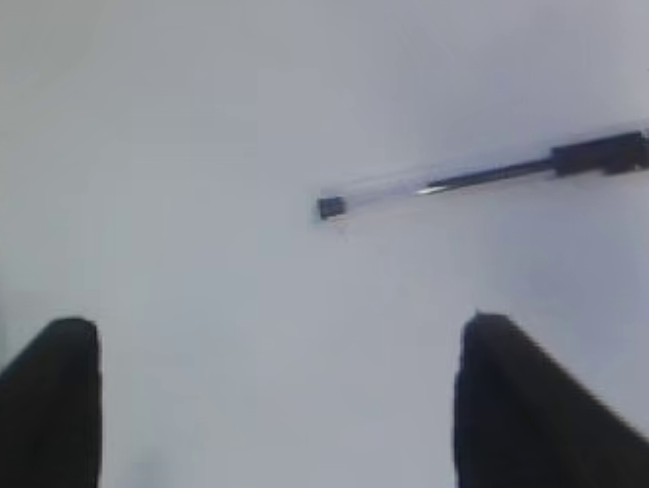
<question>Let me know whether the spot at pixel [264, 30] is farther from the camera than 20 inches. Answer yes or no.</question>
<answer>No</answer>
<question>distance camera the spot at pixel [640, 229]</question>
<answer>13.2 inches</answer>
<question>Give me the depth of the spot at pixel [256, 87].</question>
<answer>14.1 inches</answer>
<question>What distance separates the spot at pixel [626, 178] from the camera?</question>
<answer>13.3 inches</answer>
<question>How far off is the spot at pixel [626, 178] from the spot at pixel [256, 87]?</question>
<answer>5.3 inches</answer>
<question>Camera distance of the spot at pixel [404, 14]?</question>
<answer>13.9 inches</answer>
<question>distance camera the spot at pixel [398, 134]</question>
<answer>13.7 inches</answer>
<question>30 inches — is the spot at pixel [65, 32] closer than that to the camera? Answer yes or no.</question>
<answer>Yes</answer>
